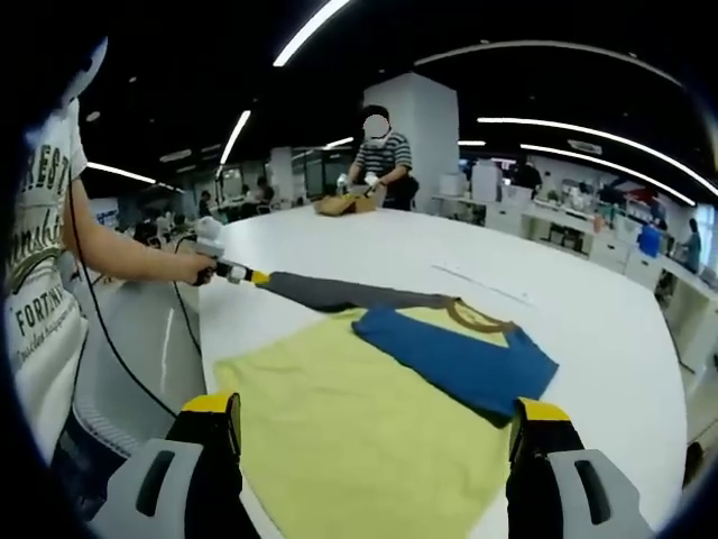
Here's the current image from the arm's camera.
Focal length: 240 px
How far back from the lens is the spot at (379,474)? Roughly 17.4 cm
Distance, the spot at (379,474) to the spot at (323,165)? Roughly 532.9 cm
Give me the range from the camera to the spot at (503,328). Roughly 35.3 cm
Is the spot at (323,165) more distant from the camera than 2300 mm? Yes
